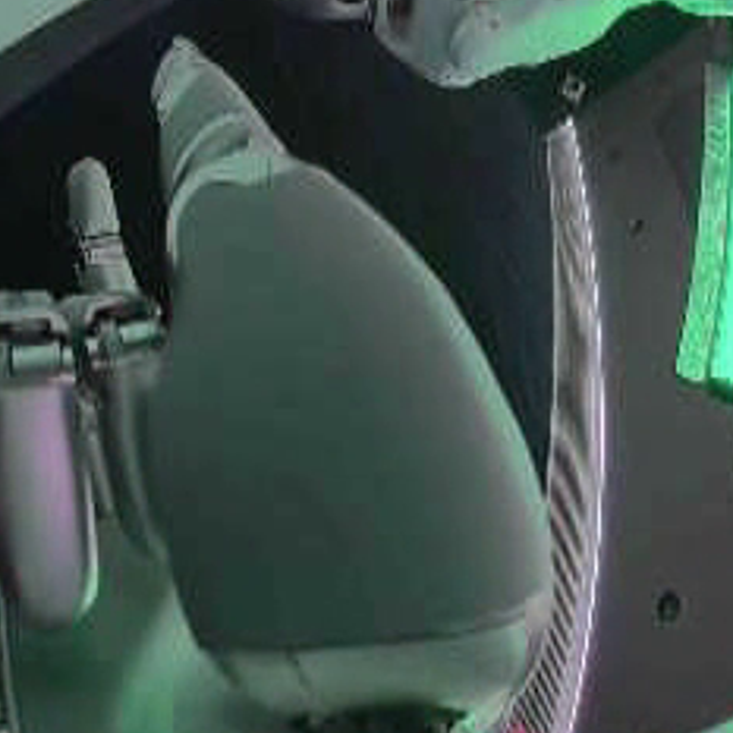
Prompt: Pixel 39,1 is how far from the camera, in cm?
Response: ~16 centimeters

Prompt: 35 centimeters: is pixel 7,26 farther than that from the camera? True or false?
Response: False

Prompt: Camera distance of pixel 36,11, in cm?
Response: ~16 centimeters

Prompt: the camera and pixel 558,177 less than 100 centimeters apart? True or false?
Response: False

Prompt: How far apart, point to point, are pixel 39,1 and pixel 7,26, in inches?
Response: ~1 inch

